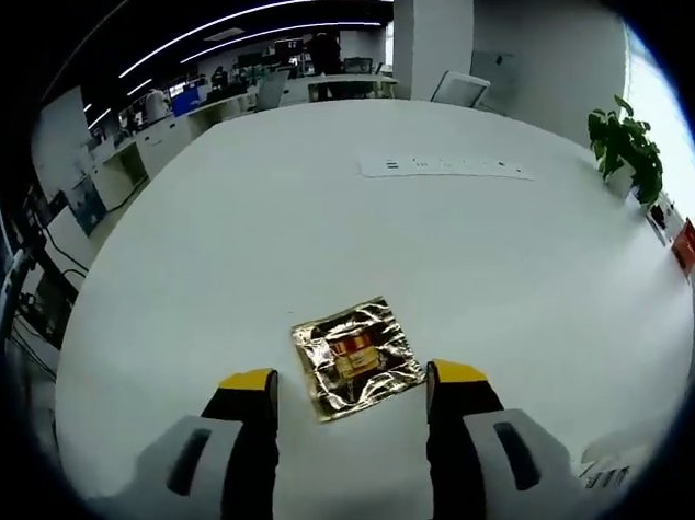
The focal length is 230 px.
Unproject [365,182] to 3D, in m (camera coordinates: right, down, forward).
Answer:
(0.021, -0.090, 0.257)

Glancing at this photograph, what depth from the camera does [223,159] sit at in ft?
1.179

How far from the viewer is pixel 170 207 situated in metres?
0.265

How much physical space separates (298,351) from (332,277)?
60mm

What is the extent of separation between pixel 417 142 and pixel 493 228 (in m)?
0.225

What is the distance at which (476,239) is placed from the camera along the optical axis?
18.8 centimetres

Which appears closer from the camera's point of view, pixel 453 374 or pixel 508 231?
pixel 453 374

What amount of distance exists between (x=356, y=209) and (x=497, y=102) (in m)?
3.308

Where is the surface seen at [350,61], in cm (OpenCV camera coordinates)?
(2.5, -311.9, 265.1)

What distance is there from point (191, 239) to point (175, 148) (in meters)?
2.360

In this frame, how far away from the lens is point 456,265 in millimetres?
170

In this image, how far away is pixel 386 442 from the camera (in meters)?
0.093

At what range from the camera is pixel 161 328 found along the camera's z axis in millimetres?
140

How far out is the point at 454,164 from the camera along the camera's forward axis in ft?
0.954

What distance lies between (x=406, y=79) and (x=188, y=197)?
8.805 feet

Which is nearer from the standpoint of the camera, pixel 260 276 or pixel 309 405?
pixel 309 405

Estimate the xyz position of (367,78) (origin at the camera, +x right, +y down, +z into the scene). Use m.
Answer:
(0.194, -1.830, 1.798)

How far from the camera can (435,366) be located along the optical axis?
8.9 cm

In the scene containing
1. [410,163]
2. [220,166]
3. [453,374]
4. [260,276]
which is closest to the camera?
[453,374]

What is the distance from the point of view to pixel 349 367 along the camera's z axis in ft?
0.406

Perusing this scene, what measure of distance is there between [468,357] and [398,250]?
99 millimetres

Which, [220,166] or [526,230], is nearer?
[526,230]

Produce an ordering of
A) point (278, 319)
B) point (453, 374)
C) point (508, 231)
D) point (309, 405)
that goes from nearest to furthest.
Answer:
point (453, 374) → point (309, 405) → point (278, 319) → point (508, 231)
